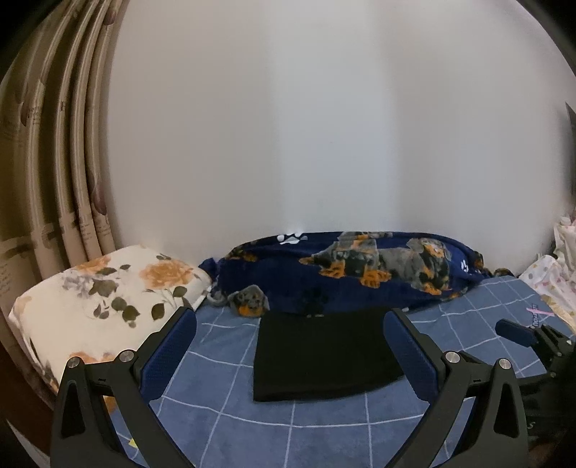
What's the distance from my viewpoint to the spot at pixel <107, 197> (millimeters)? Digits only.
702

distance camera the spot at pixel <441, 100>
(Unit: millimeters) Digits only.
482

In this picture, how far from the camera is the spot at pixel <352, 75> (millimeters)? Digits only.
502

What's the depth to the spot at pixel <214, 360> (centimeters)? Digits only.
41

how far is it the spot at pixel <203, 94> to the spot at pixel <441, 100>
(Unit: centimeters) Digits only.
78

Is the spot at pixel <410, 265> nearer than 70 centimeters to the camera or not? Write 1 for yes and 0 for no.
1

